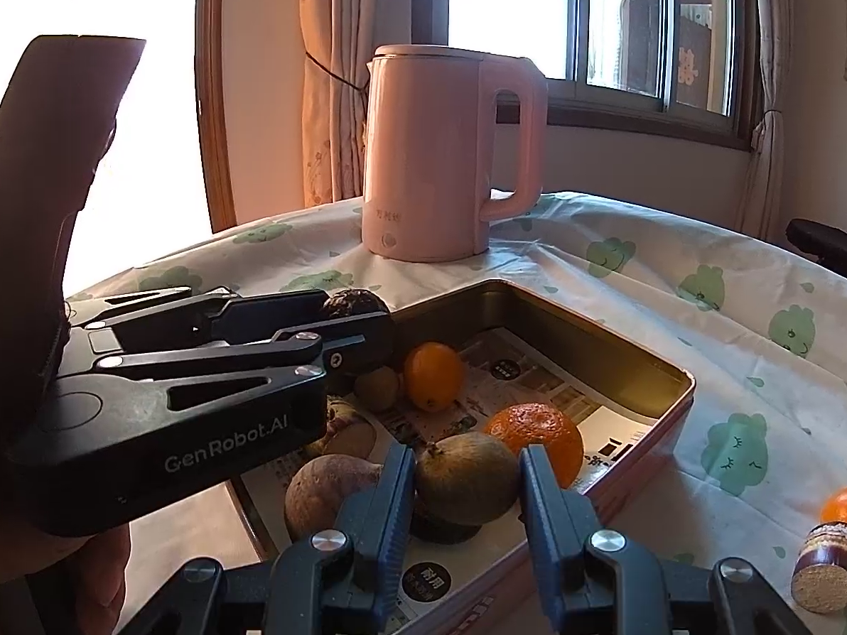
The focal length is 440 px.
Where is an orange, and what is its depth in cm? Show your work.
Position in the image: (530, 423)
Opposite edges: (503, 409), (581, 463)
Span in pixels = √((581 − 503)² + (463 − 409)²) = 95 px
True span ≈ 4.1 cm
Depth = focal length × true span ÷ span in pixels = 440 × 4.1 ÷ 95 = 19.0 cm
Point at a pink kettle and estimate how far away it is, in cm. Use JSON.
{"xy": [431, 109], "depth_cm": 35.6}
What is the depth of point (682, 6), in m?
1.30
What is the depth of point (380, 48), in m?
0.35
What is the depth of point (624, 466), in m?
0.15
